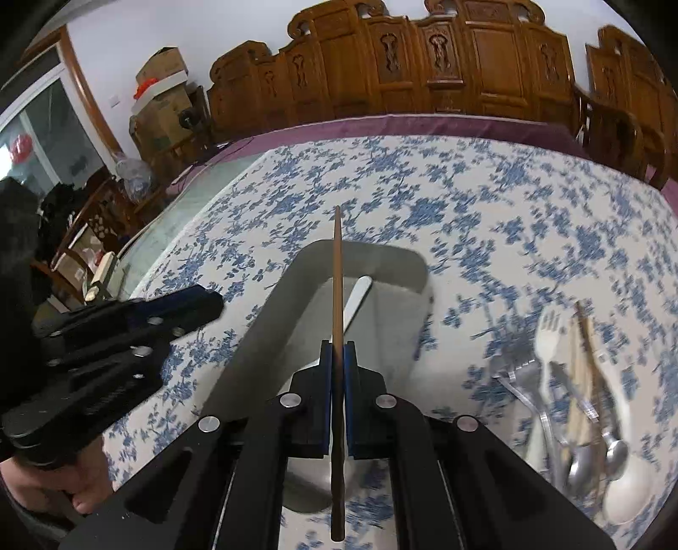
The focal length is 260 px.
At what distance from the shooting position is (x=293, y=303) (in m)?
0.25

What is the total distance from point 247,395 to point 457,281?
220 millimetres

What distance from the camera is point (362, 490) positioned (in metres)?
0.15

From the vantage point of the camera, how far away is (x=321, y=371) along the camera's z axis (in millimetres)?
98

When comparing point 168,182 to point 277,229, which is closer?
point 277,229

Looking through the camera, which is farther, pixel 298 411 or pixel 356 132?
pixel 356 132

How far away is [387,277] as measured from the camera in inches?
9.52

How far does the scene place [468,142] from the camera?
41.2cm

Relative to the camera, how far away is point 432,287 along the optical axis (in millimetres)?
241

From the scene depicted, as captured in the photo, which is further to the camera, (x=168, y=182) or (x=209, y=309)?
(x=168, y=182)

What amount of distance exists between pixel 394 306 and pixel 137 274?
551mm

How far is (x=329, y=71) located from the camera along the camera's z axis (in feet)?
3.12

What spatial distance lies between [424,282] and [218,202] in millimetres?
502

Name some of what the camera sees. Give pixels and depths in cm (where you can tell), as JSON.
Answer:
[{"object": "chopstick", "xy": [337, 275]}, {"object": "white fork", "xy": [549, 334], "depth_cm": 17.1}]

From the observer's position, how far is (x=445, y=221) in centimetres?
29.1

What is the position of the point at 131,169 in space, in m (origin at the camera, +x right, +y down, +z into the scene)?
(-1.371, -0.774, 1.202)

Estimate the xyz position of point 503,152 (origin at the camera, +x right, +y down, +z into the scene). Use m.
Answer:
(0.308, -0.249, 0.367)

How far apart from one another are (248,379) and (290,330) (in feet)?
0.21
